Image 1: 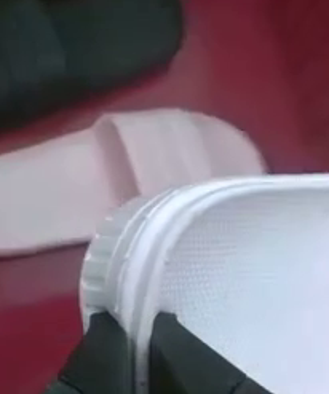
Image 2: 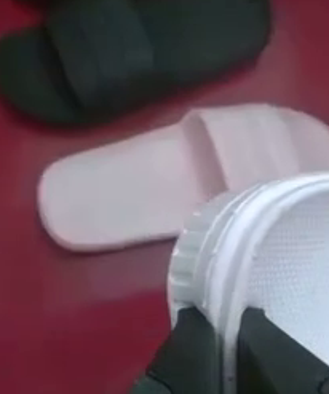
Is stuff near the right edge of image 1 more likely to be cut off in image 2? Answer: yes
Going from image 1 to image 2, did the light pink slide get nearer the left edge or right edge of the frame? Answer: right edge
